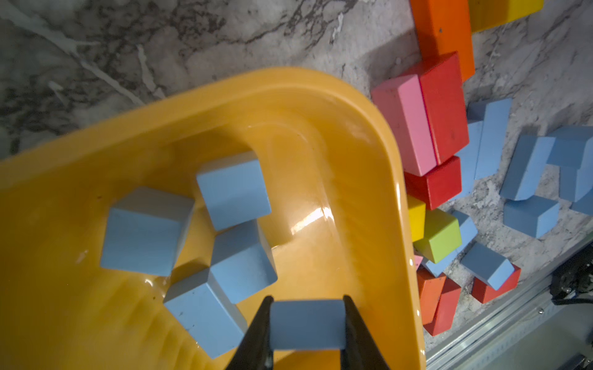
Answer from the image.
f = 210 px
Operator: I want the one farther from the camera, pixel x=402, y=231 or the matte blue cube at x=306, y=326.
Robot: Pixel x=402, y=231.
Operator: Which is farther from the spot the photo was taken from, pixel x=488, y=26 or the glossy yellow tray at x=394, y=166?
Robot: Pixel x=488, y=26.
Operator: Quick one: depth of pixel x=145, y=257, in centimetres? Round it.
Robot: 10 centimeters.
